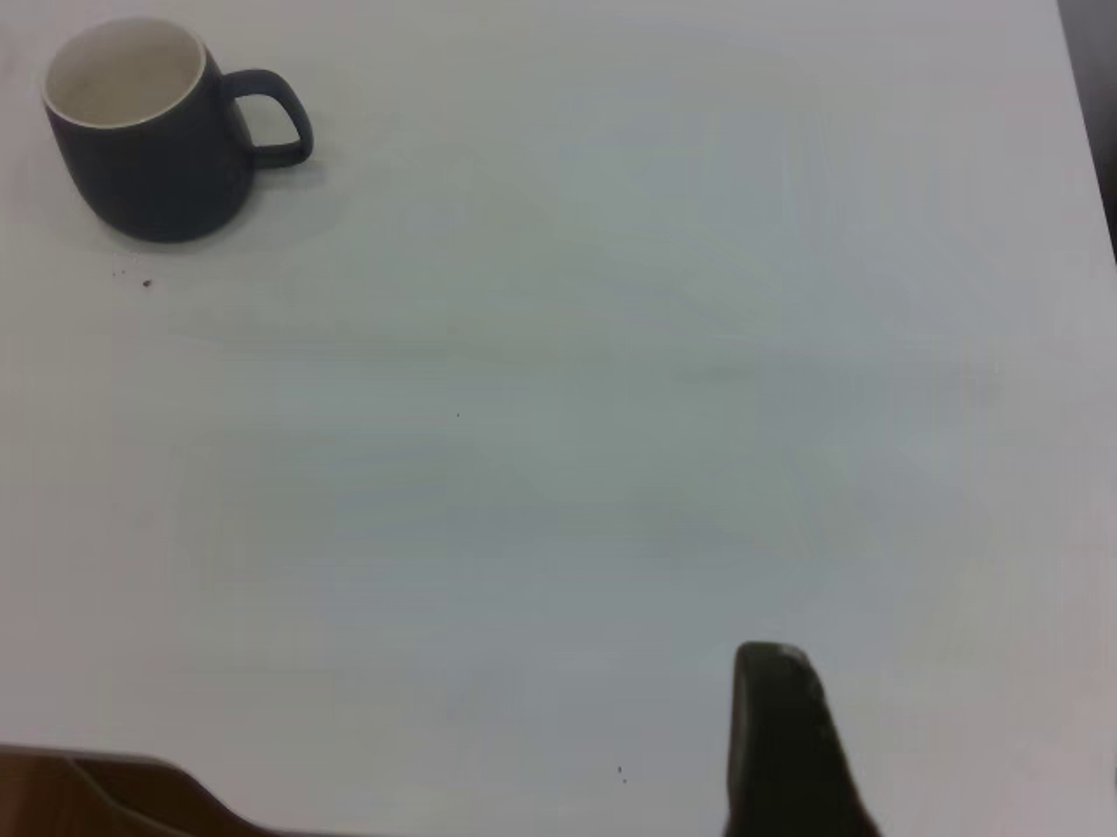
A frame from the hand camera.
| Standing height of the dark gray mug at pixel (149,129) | 8.6 cm. |
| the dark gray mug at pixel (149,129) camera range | 50.1 cm. |
